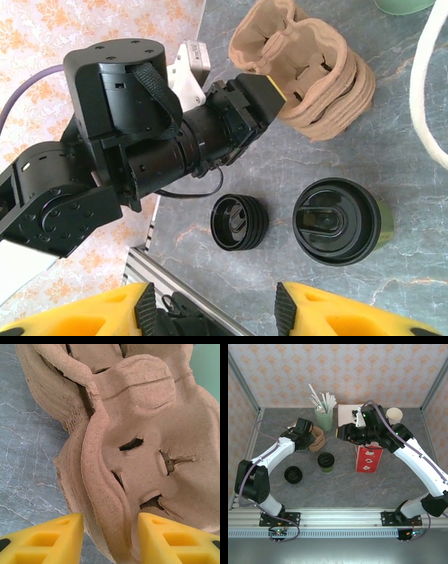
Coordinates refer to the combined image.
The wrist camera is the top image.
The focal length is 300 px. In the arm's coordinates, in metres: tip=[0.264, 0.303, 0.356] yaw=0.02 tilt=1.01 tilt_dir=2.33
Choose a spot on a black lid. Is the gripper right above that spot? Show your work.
Black lid: at (336, 221)
Spot straight below the gripper: (442, 263)
Gap right in the picture ≈ -0.058 m
Gap up in the picture ≈ 0.041 m
Picture right, in the arm's axes = (cos(yaw), sin(yaw)) = (cos(0.02), sin(0.02)) = (1.000, 0.020)
Picture up, in the arm's axes = (-sin(yaw), cos(yaw)) = (-0.020, 1.000)
Move = gap right × picture right + gap up × picture up = -0.058 × (1.000, 0.020) + 0.041 × (-0.020, 1.000) = (-0.059, 0.040) m
New position = tip + move = (0.264, 0.303) + (-0.059, 0.040) = (0.205, 0.343) m
Length of the move = √((-0.059)² + 0.040²) = 0.071 m
Lined up (within 0.02 m)? 0.071 ≥ 0.02, so no
